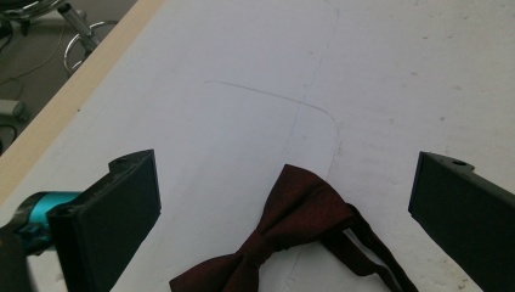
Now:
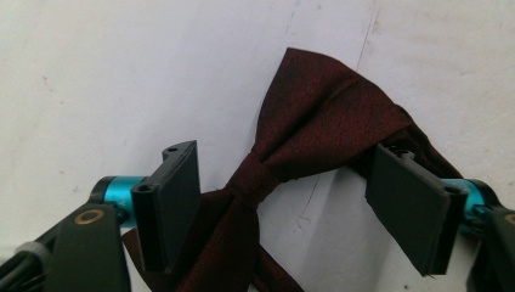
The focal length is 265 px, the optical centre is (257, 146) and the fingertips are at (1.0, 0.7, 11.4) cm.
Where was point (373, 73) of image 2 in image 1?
[337, 181]
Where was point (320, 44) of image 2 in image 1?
[304, 161]
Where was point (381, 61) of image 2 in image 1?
[343, 173]
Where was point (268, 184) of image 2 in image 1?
[265, 249]
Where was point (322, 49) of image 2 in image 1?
[306, 164]
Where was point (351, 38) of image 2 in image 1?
[324, 157]
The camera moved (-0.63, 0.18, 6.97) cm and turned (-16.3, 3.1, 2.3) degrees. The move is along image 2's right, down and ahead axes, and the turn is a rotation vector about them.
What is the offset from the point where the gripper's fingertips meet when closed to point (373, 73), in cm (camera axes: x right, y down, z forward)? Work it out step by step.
In image 1: (337, 181)
Lens distortion: small
With the camera's turn undone = (337, 181) rotated by (16.3, -3.1, -2.3) degrees = (322, 102)
Parallax in x = 322 - 373 = -51 px
Pixels from centre = 322 - 257 = 65 px
Depth = (focal length * move right - pixels from centre * move ahead) / parallax = (265 * (-0.63) - 65 * 6.97) / (-51) = (-166.95 - 453.05) / (-51) = -620 / (-51) = 12.2 cm
Right of the camera = (x - centre x) * depth / focal length = (373 - 257) * 12.2 / 265 = 5.3 cm
Down from the camera = (y - centre y) * depth / focal length = (73 - 146) * 12.2 / 265 = -3.4 cm
Offset = (right, down, depth) - fingertips = (5.3, -3.4, 12.2) - (1.0, 0.7, 11.4) = (4.3, -4.1, 0.8) cm
Is that point where the fingertips would close? no
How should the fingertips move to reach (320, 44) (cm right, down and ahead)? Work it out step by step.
In image 1: (304, 161)
Lens distortion: small
With the camera's turn undone = (304, 161) rotated by (16.3, -3.1, -2.3) degrees = (289, 83)
Parallax in y = 83 - 44 = 39 px
Pixels from centre = 83 - 146 = -63 px
Depth = (focal length * move down - pixels from centre * move ahead) / parallax = (265 * 0.18 - (-63) * 6.97) / 39 = (47.7 - (-439.11)) / 39 = 486.81 / 39 = 12.5 cm
Right of the camera = (x - centre x) * depth / focal length = (320 - 257) * 12.5 / 265 = 3.0 cm
Down from the camera = (y - centre y) * depth / focal length = (44 - 146) * 12.5 / 265 = -4.8 cm
Offset = (right, down, depth) - fingertips = (3.0, -4.8, 12.5) - (1.0, 0.7, 11.4) = (2.0, -5.5, 1.1) cm
Is that point where the fingertips would close? no
